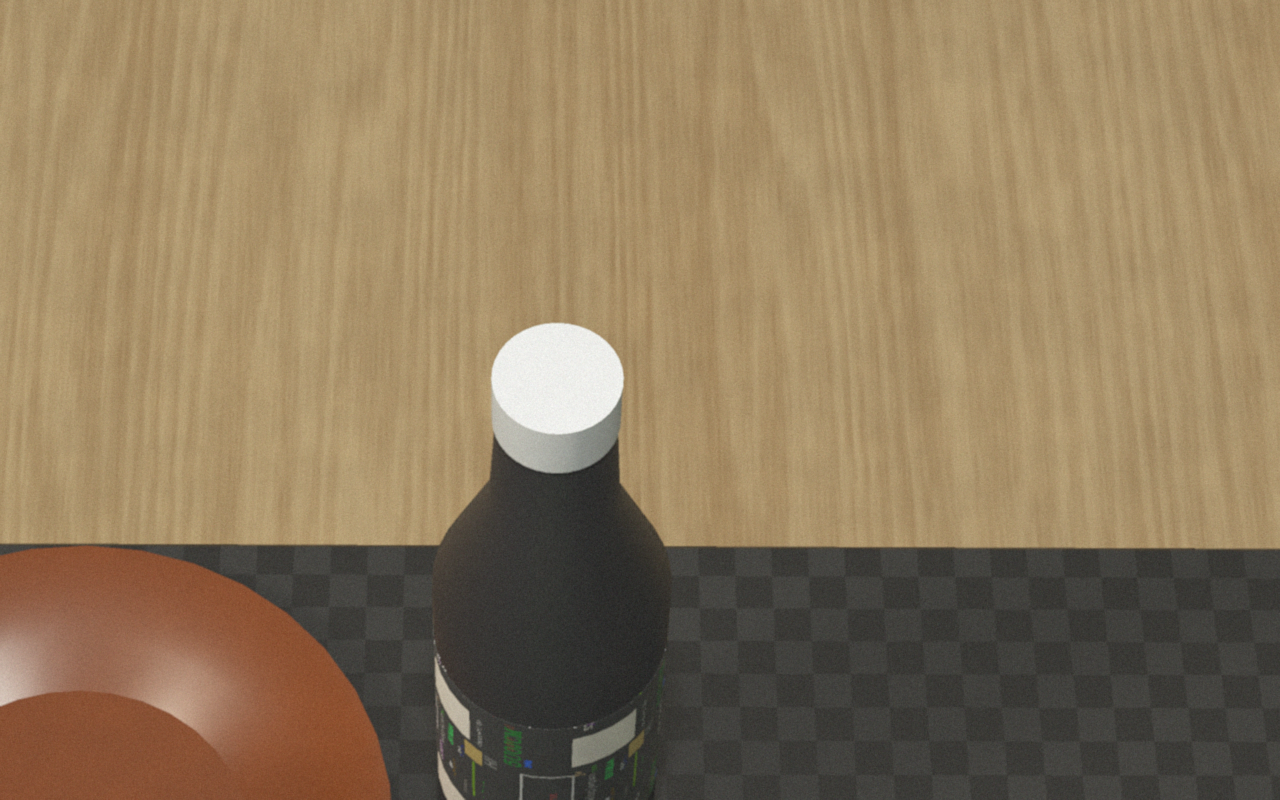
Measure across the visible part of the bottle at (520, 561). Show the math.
True span ~ 5.8 cm
Edge pixels: (434, 561), (669, 561)
Span in the image = 669 - 434 = 235 px
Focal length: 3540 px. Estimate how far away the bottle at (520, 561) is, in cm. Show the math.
Distance = focal length * true span / span in the image = 3540 * 5.8 / 235 = 87.4 cm
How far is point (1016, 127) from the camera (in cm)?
224.8
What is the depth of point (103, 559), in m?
1.019
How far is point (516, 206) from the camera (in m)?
2.202
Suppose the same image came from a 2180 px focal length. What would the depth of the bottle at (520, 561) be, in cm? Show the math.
Distance = focal length * true span / span in the image = 2180 * 5.8 / 235 = 53.8 cm
